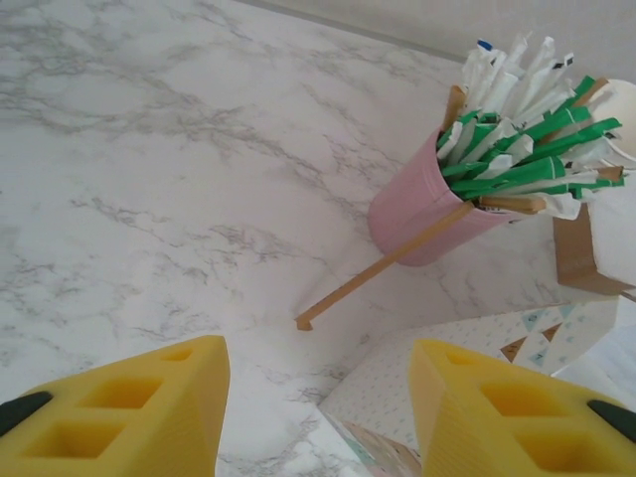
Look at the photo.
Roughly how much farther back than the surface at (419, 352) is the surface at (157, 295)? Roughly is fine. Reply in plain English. The surface at (157, 295) is 296 millimetres farther back.
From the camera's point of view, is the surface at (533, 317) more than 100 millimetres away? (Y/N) Y.
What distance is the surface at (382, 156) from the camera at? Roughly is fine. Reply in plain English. Close to 499 millimetres.
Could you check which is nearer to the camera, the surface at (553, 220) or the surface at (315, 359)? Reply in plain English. The surface at (315, 359) is closer.
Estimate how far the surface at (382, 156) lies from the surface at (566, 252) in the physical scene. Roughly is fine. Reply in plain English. Somewhere around 269 millimetres.
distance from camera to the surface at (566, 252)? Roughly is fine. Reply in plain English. The depth is 495 millimetres.
